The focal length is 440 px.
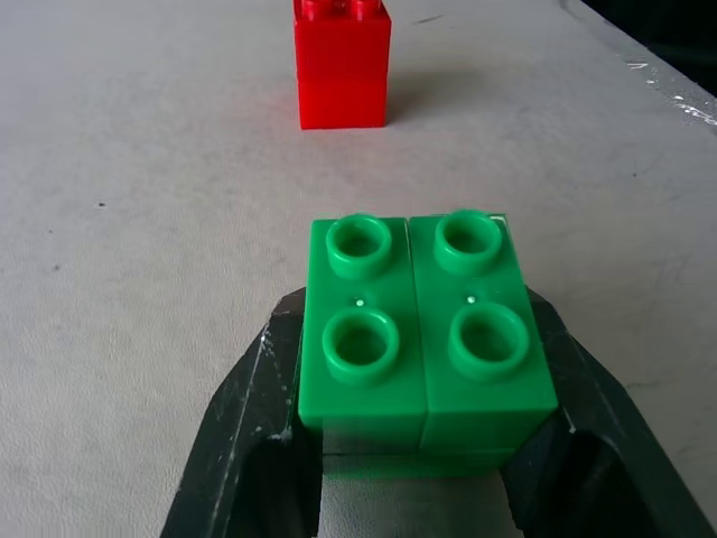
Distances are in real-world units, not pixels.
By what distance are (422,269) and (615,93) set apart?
0.172 m

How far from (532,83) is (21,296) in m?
0.203

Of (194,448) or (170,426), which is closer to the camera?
(194,448)

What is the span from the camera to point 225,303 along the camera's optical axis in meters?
0.116

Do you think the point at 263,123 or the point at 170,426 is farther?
the point at 263,123

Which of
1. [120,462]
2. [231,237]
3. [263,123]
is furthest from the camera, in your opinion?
[263,123]

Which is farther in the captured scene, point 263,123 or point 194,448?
point 263,123

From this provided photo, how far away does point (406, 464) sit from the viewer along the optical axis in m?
0.076

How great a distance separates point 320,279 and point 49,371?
77 millimetres

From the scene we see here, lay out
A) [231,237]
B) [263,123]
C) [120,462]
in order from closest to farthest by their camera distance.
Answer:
[120,462] < [231,237] < [263,123]

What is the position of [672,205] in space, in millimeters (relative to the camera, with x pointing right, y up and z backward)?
(103, 21, -143)

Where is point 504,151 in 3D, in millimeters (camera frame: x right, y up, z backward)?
(53, 43, -160)

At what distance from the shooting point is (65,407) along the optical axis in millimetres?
97

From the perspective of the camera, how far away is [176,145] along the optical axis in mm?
160

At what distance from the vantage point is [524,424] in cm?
6.2

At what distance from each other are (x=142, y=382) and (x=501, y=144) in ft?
0.460

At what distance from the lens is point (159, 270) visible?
123mm

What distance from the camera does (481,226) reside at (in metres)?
0.074

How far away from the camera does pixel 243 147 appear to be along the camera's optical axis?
0.160m

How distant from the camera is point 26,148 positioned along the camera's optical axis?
0.520 ft

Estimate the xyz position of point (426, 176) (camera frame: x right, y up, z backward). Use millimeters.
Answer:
(23, 32, -151)

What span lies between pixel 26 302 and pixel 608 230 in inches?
6.57

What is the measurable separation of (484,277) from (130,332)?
0.288 ft
